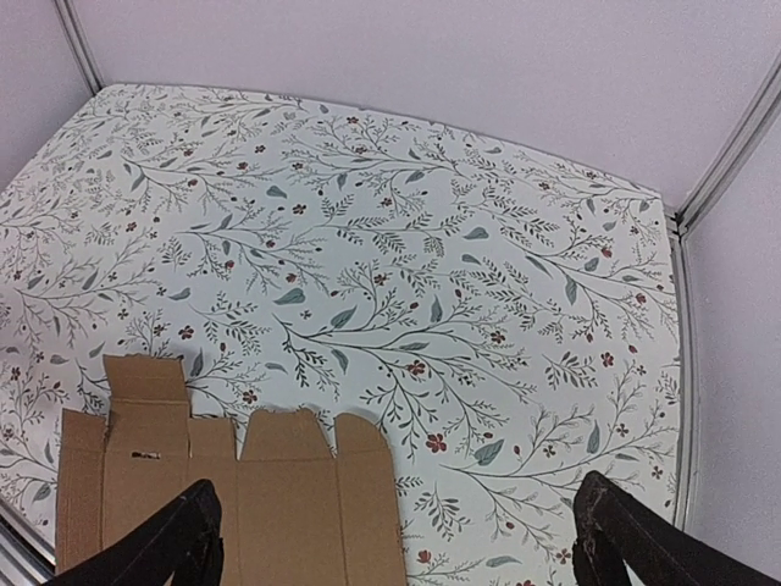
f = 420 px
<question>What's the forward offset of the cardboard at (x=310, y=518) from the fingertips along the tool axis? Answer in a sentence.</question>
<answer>Looking down the gripper's axis, the fingertips are behind the cardboard by 144 millimetres.</answer>
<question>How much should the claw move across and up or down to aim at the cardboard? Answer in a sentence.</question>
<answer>To aim the arm at the cardboard, jog it 71 millimetres left and 223 millimetres down.</answer>
